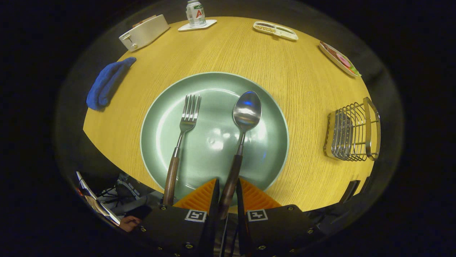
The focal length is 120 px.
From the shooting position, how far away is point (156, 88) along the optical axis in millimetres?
201

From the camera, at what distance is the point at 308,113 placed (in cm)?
18.1

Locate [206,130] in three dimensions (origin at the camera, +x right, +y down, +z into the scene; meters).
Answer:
(-0.032, 0.004, 0.171)

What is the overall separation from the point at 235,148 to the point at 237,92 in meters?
0.10

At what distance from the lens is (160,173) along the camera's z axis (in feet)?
0.47

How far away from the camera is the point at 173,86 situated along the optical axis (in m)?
0.16

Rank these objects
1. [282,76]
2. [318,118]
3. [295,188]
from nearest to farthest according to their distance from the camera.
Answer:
[295,188] → [318,118] → [282,76]

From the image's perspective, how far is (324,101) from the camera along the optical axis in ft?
0.61

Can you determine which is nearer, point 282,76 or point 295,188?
point 295,188

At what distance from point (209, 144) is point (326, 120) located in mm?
230

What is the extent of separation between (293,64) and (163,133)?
324 mm

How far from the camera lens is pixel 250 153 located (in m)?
0.16

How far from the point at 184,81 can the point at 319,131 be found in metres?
0.25

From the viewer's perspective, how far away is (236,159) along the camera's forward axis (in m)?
0.14

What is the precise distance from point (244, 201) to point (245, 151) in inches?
3.41

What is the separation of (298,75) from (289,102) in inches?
3.96

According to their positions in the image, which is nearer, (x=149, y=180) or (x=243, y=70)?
(x=149, y=180)

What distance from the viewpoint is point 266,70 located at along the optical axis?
206 millimetres

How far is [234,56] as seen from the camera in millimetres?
219

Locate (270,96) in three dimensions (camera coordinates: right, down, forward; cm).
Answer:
(6.0, -5.3, 15.3)

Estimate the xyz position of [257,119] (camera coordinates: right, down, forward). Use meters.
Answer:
(0.042, -0.014, 0.164)

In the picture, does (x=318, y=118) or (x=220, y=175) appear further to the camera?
(x=318, y=118)

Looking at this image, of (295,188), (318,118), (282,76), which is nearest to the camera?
(295,188)
